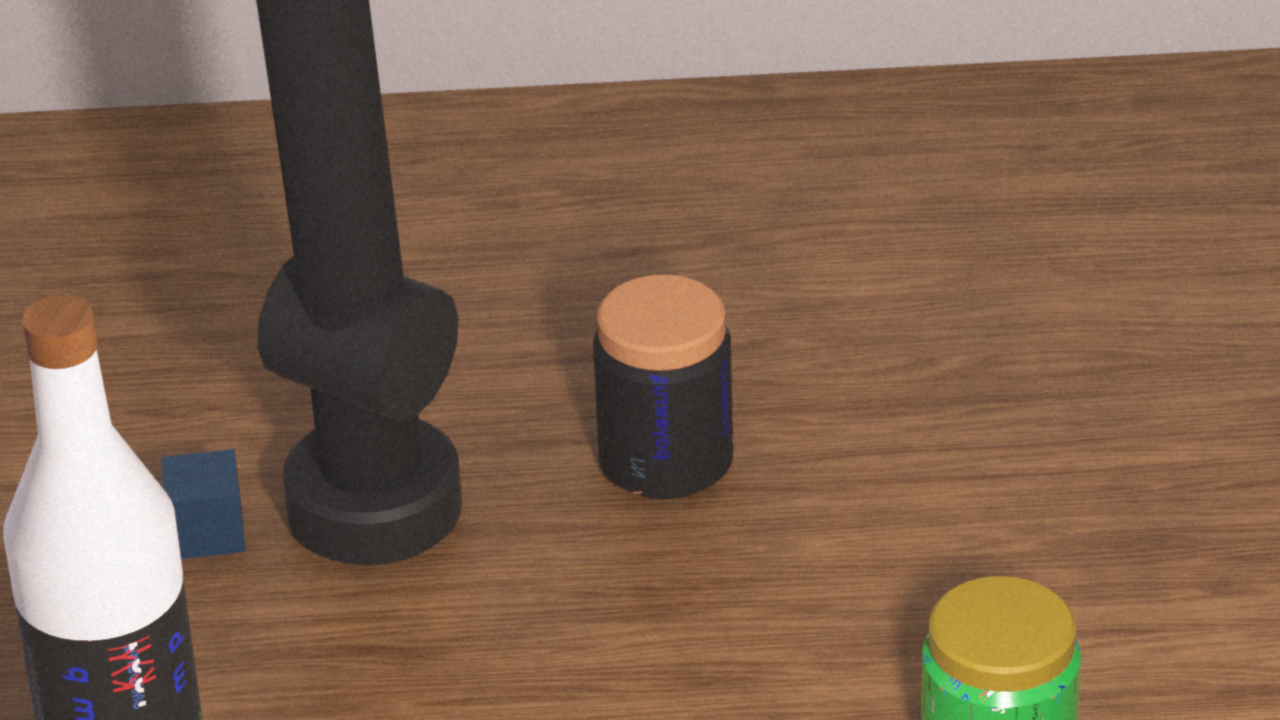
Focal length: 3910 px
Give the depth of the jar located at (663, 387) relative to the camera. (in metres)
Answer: roughly 1.98 meters
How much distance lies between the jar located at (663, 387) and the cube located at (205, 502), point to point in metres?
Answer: roughly 0.24 meters
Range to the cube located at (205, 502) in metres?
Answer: roughly 1.98 meters
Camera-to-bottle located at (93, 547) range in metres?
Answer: roughly 1.71 meters
